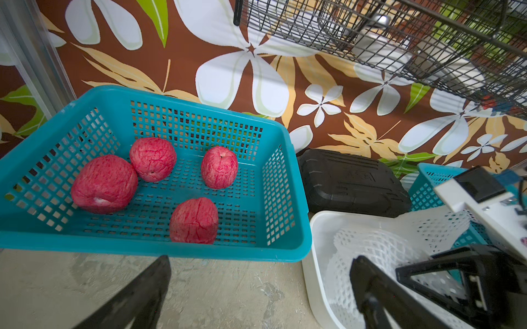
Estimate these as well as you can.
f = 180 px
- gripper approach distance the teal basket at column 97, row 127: 9.2 inches.
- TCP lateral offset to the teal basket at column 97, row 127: 10.6 inches left.
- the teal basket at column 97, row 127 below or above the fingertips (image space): Above.
